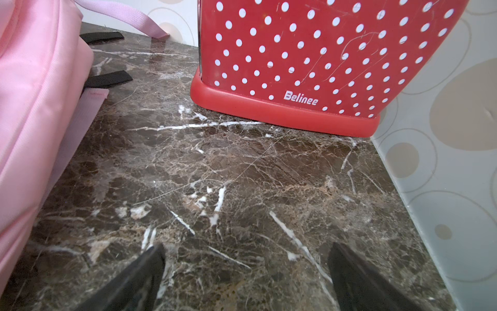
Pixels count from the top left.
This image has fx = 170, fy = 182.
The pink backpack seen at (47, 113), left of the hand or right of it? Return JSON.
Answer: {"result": "left"}
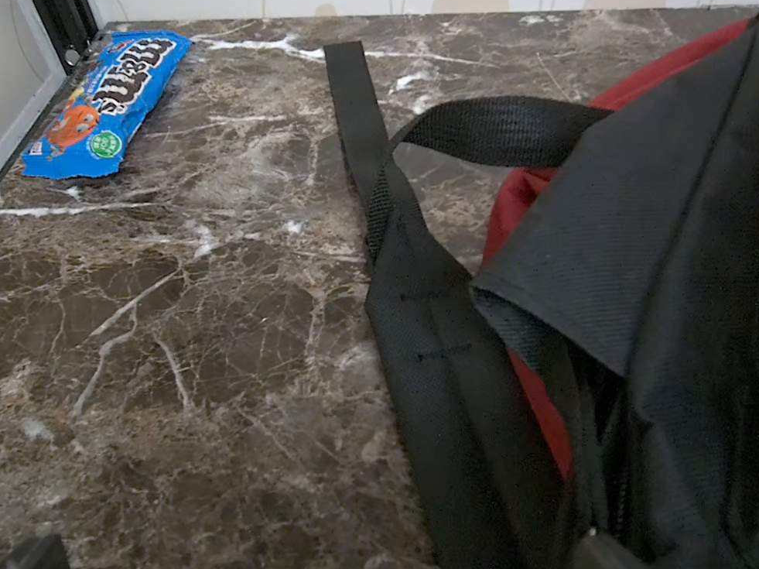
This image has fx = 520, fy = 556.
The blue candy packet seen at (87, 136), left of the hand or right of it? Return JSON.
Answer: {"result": "left"}
